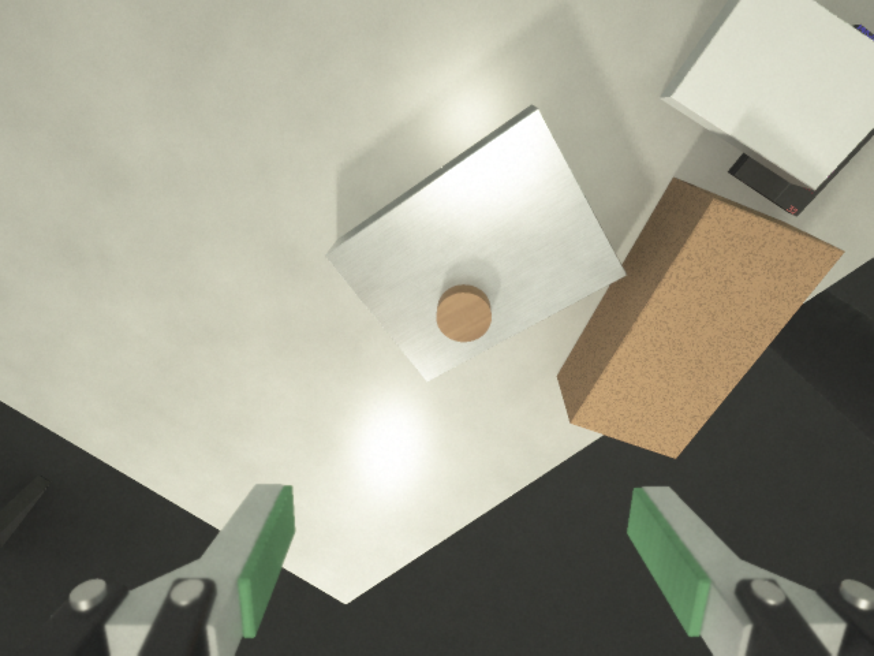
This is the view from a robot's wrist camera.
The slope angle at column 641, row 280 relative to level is 90 deg.
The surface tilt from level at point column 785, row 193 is 0 deg.
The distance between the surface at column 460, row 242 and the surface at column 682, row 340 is 5.1 inches.
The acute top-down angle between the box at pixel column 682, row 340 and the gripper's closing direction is 72 deg.
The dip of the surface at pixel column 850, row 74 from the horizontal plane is 8 deg.
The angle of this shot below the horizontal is 62 deg.
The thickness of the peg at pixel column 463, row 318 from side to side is 1.2 inches.
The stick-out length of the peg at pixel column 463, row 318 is 0.5 inches.
